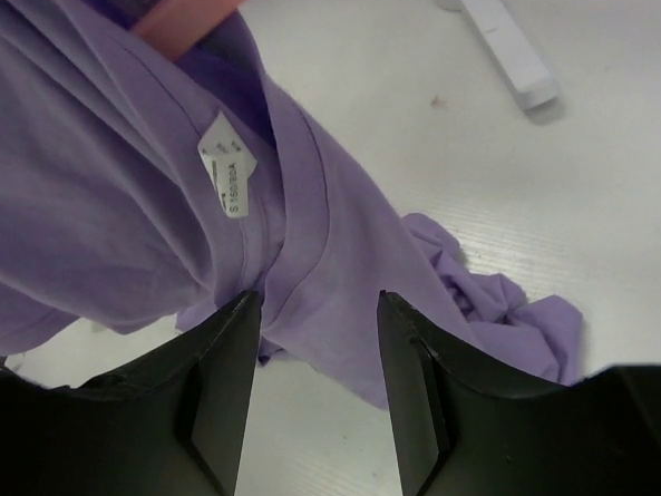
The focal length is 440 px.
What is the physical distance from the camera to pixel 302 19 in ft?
1.828

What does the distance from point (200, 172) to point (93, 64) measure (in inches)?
1.84

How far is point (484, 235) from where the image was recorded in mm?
365

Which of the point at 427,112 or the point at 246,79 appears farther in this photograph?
the point at 427,112

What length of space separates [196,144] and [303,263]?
8.0cm

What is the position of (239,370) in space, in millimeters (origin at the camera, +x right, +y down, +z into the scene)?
(-25, 33, 118)

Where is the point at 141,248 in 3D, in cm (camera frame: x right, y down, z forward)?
(-8.3, 0.0, 19.0)

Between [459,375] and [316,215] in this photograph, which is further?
[316,215]

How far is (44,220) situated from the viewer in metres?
0.167

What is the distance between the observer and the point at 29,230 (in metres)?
0.165

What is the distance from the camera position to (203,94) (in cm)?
14.5

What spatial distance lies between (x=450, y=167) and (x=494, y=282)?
4.77 inches

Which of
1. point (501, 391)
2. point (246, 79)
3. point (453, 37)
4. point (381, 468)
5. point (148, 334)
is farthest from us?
point (148, 334)

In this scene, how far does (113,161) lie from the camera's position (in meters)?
0.156

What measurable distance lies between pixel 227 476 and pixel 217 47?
0.446 ft

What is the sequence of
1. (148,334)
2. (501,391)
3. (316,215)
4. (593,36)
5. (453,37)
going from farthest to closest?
(148,334) > (453,37) > (593,36) > (316,215) > (501,391)

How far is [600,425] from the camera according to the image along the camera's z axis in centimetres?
3.9

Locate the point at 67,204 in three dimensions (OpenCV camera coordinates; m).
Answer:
(-0.103, -0.017, 0.168)

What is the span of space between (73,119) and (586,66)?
40.1cm

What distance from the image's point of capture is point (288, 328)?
9.46 inches

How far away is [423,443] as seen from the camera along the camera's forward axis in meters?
0.089

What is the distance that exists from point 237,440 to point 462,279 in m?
0.247

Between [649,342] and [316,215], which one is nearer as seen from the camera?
[316,215]
